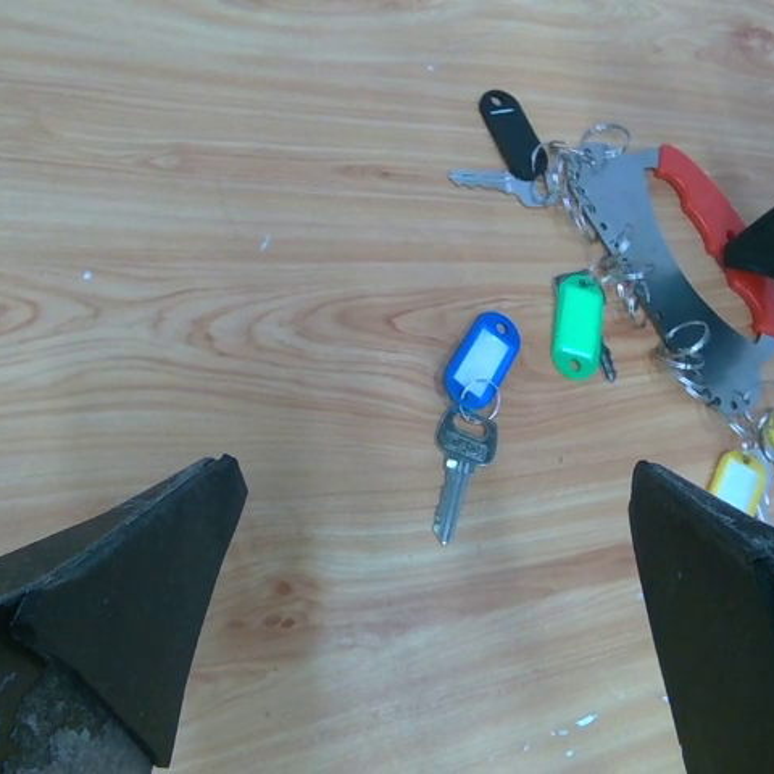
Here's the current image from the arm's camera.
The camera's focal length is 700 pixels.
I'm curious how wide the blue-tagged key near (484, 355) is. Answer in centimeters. approximately 2.3 centimeters
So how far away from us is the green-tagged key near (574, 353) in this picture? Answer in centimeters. approximately 29.9 centimeters
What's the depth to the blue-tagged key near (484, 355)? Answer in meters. approximately 0.285 meters
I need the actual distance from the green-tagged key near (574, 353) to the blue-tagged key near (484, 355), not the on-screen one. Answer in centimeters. approximately 4.2 centimeters
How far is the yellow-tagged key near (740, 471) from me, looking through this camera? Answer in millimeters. approximately 319 millimeters
